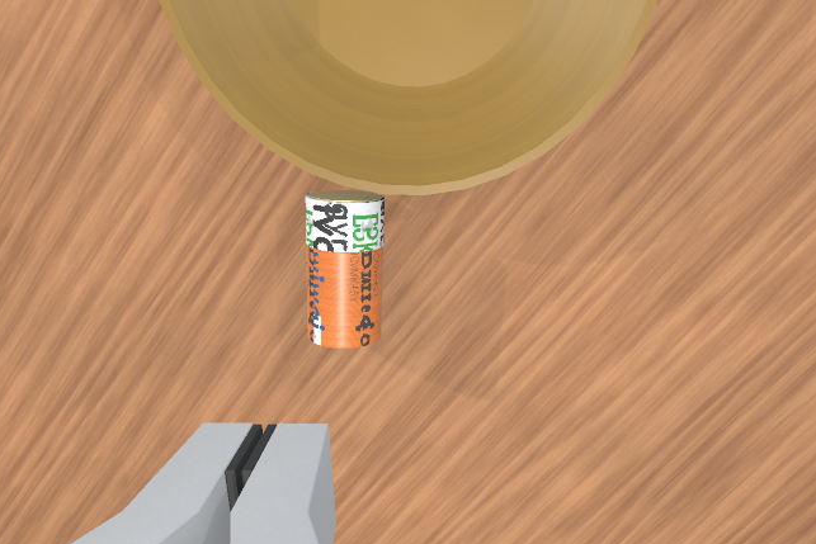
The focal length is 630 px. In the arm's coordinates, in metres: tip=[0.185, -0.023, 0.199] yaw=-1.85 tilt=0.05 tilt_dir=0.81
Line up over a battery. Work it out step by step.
Battery: at (344, 268)
Spot straight below the gripper: (370, 301)
Offset right in the image ≈ -0.008 m
Offset up in the image ≈ 0.013 m
Image right, in the arm's axes = (cos(yaw), sin(yaw)) = (cos(-1.85), sin(-1.85)) = (-0.276, -0.961)
Image up, in the arm's axes = (-sin(yaw), cos(yaw)) = (0.961, -0.276)
Move = offset right × image right + offset up × image up = -0.008 × (-0.276, -0.961) + 0.013 × (0.961, -0.276) = (0.015, 0.004) m
Target = tip + move = (0.185, -0.023) + (0.015, 0.004) = (0.200, -0.019) m
Length of the move = √(0.015² + 0.004²) = 0.016 m
Lined up before the move (within 0.02 m)? 0.016 < 0.02, so yes
